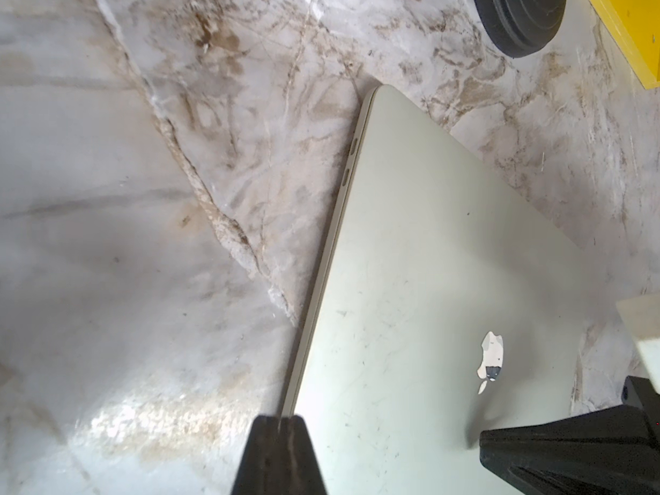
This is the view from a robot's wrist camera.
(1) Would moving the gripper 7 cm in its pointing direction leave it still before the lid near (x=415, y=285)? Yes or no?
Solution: Yes
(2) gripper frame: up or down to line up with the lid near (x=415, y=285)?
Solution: down
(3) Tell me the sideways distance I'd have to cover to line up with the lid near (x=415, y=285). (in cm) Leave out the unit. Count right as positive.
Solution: +7.3
